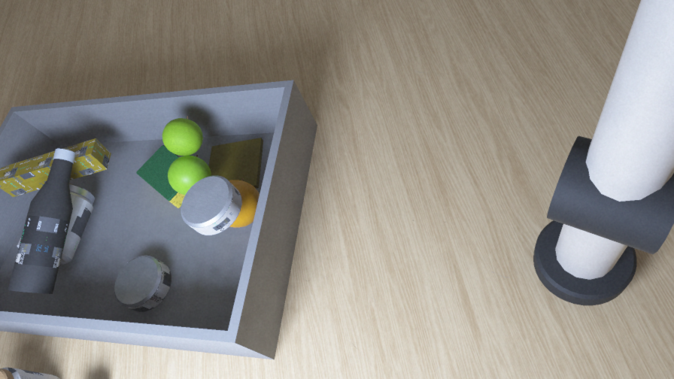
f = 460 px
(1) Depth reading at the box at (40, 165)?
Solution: 810 mm
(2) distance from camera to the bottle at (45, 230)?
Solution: 715 mm
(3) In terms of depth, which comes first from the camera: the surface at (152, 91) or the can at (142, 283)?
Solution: the can at (142, 283)
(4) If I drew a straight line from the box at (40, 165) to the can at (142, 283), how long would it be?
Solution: 302 mm
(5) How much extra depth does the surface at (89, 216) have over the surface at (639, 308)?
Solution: 295 mm
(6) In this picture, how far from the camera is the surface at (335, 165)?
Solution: 772 mm
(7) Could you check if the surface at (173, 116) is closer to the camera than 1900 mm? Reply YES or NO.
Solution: YES
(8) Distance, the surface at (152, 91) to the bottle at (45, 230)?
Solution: 400 mm
